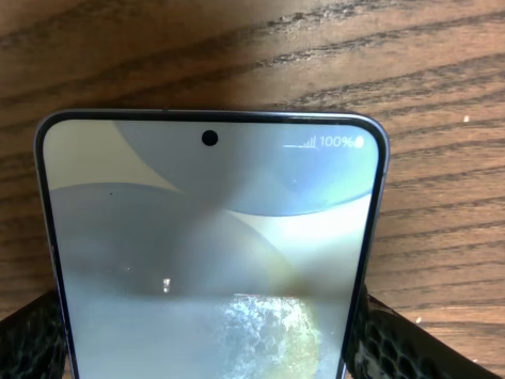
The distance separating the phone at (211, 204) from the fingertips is 0.034 m.
